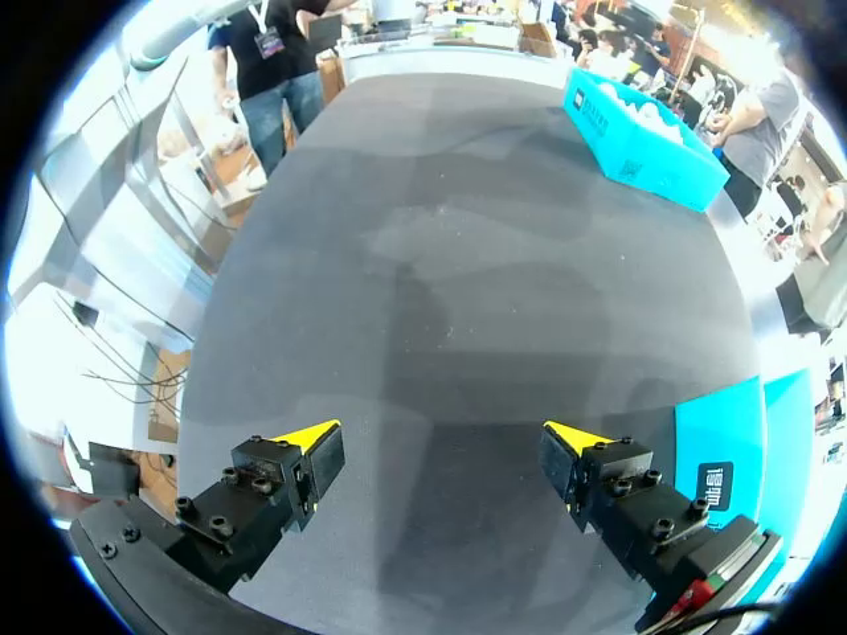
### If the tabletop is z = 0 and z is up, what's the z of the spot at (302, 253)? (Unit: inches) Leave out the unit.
0.0

